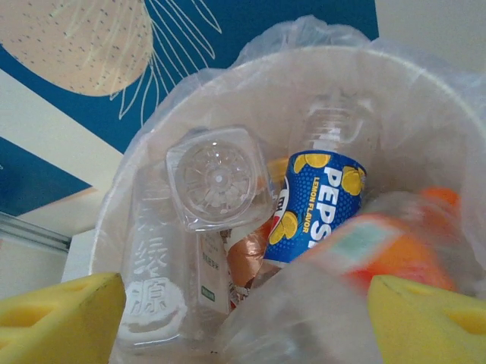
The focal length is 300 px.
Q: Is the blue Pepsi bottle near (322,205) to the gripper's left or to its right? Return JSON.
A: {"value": "right"}
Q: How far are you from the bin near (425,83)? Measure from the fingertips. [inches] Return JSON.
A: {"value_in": 6.5}
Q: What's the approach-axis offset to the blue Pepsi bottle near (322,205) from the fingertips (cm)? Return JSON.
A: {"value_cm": 9.3}
